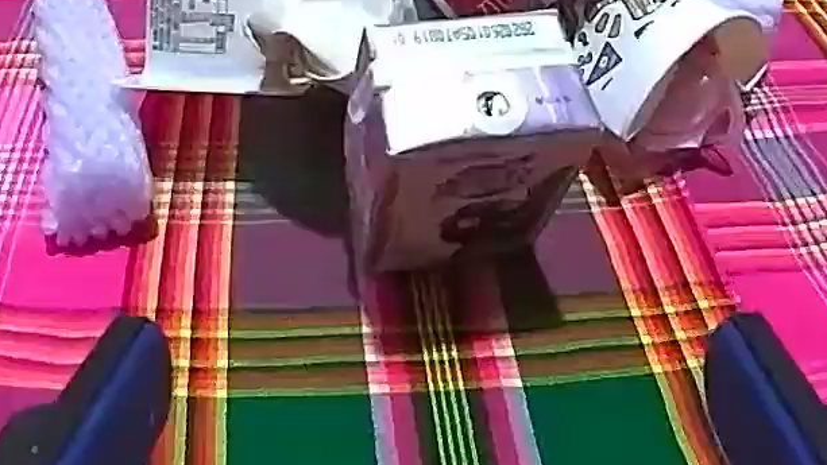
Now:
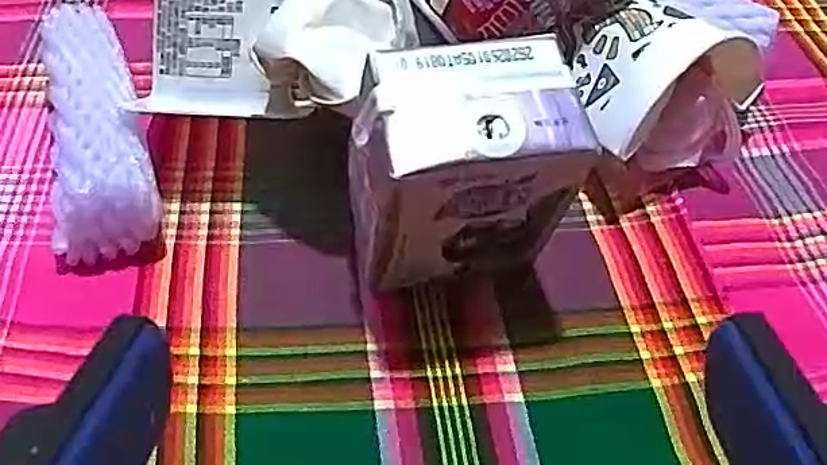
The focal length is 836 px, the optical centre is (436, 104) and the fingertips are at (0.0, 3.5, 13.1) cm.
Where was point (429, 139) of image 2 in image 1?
[427, 116]
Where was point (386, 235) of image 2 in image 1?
[382, 215]
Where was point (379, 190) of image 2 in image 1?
[376, 169]
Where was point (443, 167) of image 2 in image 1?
[442, 145]
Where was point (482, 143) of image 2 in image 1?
[481, 120]
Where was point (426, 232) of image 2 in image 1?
[424, 212]
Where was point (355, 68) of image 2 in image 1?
[351, 43]
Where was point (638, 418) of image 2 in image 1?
[638, 404]
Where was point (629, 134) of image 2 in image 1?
[631, 113]
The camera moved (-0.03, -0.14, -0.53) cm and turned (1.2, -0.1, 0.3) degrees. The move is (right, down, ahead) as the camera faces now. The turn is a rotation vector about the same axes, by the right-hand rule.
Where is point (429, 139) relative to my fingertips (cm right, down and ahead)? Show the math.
In image 1: (427, 116)
Lens distortion: small
Without the rotation = (427, 116) rotated by (-1.2, 0.1, -0.3) degrees = (429, 134)
Parallax in y = 134 - 139 = -5 px, too small to triangulate
Depth ~ 18.5 cm
Right of the camera = (x - centre x) * depth / focal length = (429 - 436) * 18.5 / 836 = -0.2 cm
Down from the camera = (y - centre y) * depth / focal length = (139 - 104) * 18.5 / 836 = 0.8 cm
From the fingertips = (right, down, depth) - fingertips = (-0.2, 0.8, 18.5) - (0.0, 3.5, 13.1) = (-0.2, -2.7, 5.4) cm
Would the fingertips close on that exact spot? no
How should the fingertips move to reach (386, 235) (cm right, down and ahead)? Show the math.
In image 1: (382, 215)
Lens distortion: small
Without the rotation = (382, 215) rotated by (-1.2, 0.1, -0.3) degrees = (384, 233)
Parallax in x = 384 - 386 = -2 px, too small to triangulate
Depth ~ 20.5 cm
Right of the camera = (x - centre x) * depth / focal length = (386 - 436) * 20.5 / 836 = -1.2 cm
Down from the camera = (y - centre y) * depth / focal length = (235 - 104) * 20.5 / 836 = 3.2 cm
From the fingertips = (right, down, depth) - fingertips = (-1.2, 3.2, 20.5) - (0.0, 3.5, 13.1) = (-1.2, -0.3, 7.4) cm
Would the fingertips close on that exact spot? no
